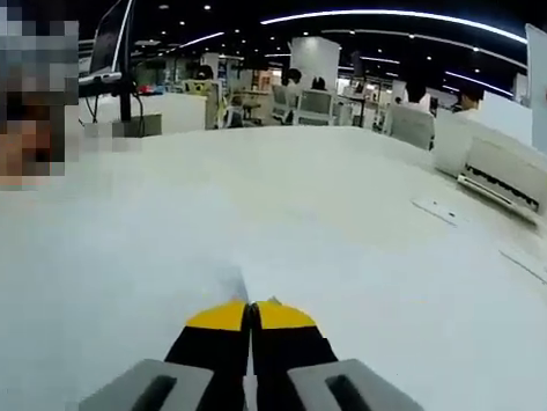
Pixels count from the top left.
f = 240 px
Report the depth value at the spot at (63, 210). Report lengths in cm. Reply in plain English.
In camera coordinates, the spot at (63, 210) has a depth of 17.3 cm.
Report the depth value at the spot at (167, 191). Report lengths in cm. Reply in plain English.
In camera coordinates, the spot at (167, 191) has a depth of 23.7 cm.
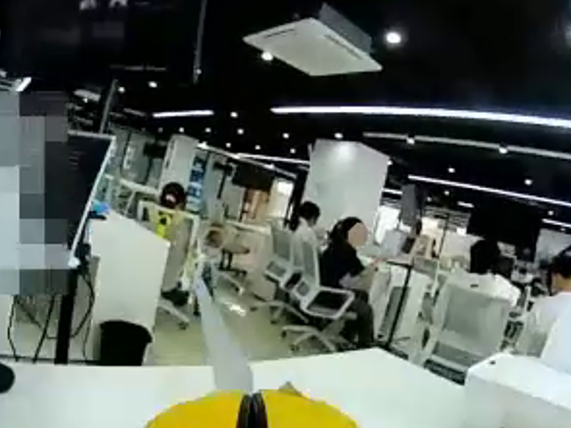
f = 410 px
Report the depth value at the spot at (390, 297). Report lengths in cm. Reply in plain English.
In camera coordinates, the spot at (390, 297) has a depth of 378.5 cm.
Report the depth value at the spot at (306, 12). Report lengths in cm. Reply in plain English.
In camera coordinates, the spot at (306, 12) has a depth of 293.0 cm.
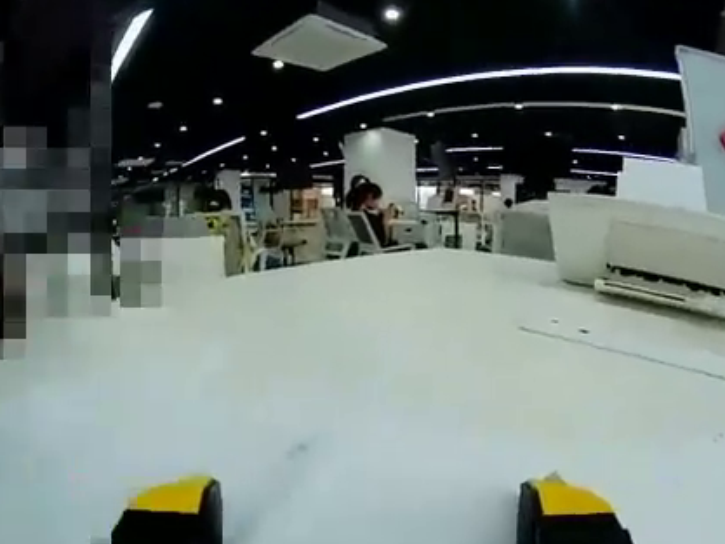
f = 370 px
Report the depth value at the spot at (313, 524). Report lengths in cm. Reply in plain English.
In camera coordinates, the spot at (313, 524) has a depth of 9.7 cm.
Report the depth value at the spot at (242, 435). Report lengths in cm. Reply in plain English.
In camera coordinates, the spot at (242, 435) has a depth of 14.8 cm.
